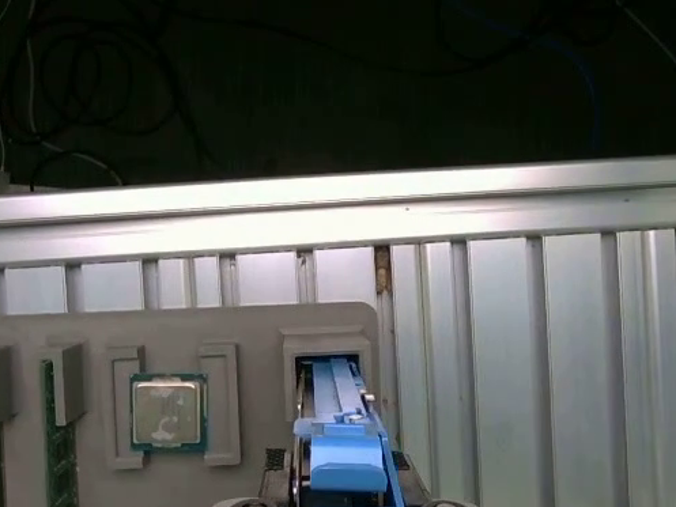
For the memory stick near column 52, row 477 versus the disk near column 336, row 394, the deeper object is the memory stick.
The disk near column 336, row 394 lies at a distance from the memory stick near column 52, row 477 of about 0.150 metres.
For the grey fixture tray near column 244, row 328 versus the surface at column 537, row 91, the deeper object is the surface at column 537, row 91.
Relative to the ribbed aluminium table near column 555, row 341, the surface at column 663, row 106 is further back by 0.860 metres.
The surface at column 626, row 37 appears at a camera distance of 1.139 metres.
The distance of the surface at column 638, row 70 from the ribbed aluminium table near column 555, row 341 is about 1.082 metres.
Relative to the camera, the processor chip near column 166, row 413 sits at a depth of 0.250 metres.
